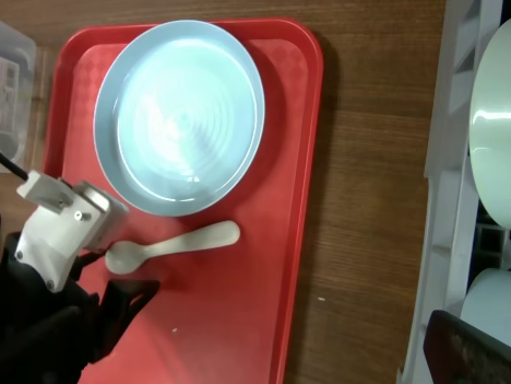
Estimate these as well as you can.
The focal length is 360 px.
Lateral offset, tool tip to the white spoon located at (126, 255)? Use cm. left 13.2 centimetres
side-to-side offset of the red tray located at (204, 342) from fingertips
Use cm. left 4.9 centimetres
Does the hand's line of travel pass the light blue plate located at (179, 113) at a distance of 3 centimetres or less? Answer yes or no. no
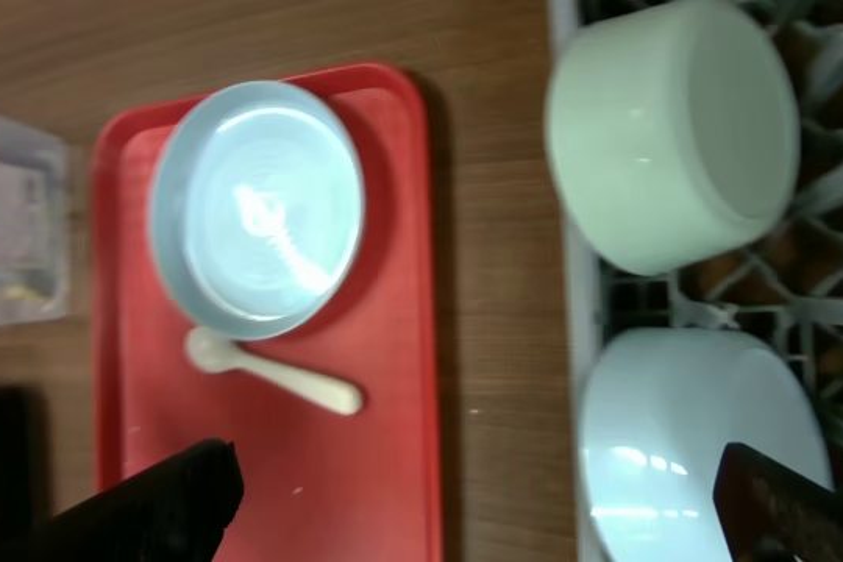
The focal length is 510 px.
Lateral offset, tool tip to the light blue plate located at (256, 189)? Use cm. left 16.4 centimetres
side-to-side offset of the spoon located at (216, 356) from fingertips
Use cm. left 19.4 centimetres
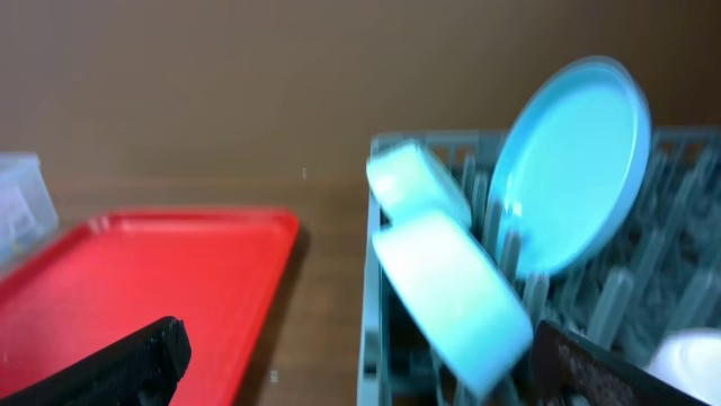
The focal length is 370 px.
Lateral offset, tool tip to the light blue plate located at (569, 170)? Use cm. right 18.8 centimetres
side-to-side offset of the red tray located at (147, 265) from fingertips
Use cm. left 24.3 centimetres
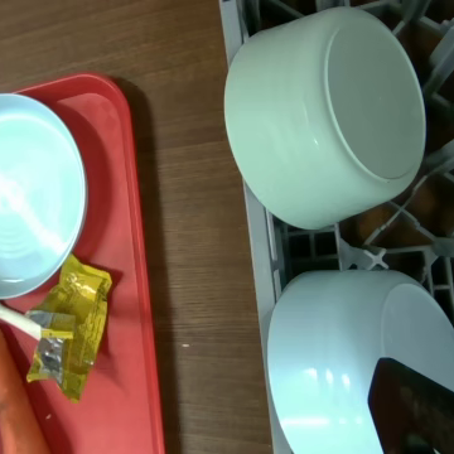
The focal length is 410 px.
Lateral offset, tool tip to the red tray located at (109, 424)? Use cm. left 5.6 centimetres
side-to-side offset of the light blue plate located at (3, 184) from fingertips
Use cm. left 16.3 centimetres
